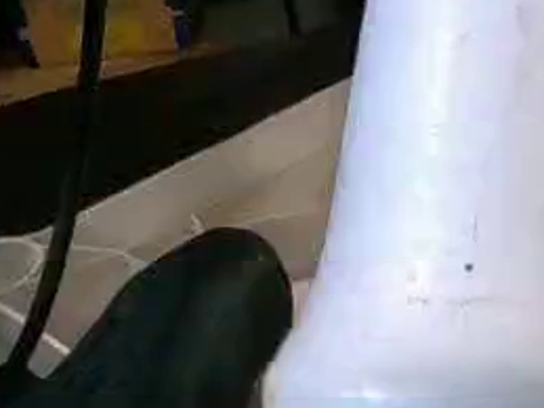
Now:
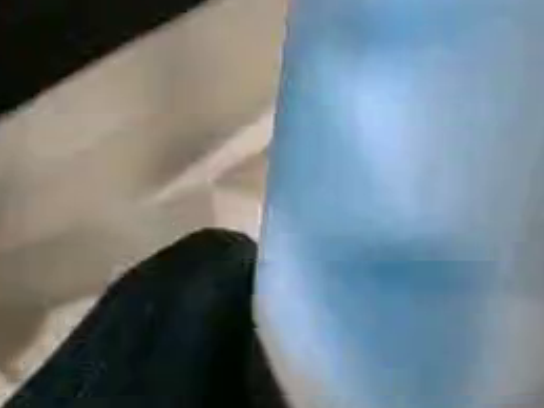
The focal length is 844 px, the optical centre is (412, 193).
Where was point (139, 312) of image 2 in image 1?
on the gripper
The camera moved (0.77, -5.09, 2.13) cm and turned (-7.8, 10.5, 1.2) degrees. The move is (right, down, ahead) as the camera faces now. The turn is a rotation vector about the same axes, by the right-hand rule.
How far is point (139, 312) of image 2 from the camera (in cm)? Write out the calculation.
Same point in image 1: it moves with the camera, so can't triangulate
Estimated depth ≈ 7.6 cm
